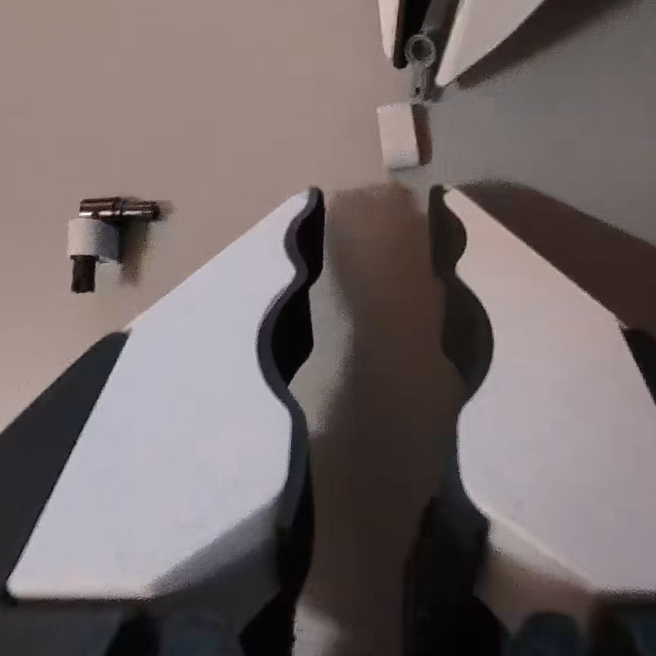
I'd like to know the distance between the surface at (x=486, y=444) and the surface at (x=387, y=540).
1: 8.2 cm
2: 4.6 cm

1: 8.2 cm

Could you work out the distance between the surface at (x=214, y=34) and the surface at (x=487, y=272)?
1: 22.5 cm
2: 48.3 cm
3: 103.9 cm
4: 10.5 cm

4: 10.5 cm

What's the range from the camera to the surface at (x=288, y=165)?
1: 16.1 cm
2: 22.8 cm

1: 16.1 cm

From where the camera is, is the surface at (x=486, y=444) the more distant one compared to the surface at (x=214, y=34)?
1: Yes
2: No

2: No

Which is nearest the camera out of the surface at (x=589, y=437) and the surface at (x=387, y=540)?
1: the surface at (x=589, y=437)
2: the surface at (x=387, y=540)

1: the surface at (x=589, y=437)

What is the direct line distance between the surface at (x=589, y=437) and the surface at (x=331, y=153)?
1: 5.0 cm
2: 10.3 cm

2: 10.3 cm

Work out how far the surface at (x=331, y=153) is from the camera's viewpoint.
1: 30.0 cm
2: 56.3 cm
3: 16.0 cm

3: 16.0 cm

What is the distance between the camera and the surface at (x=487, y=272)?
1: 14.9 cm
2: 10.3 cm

2: 10.3 cm

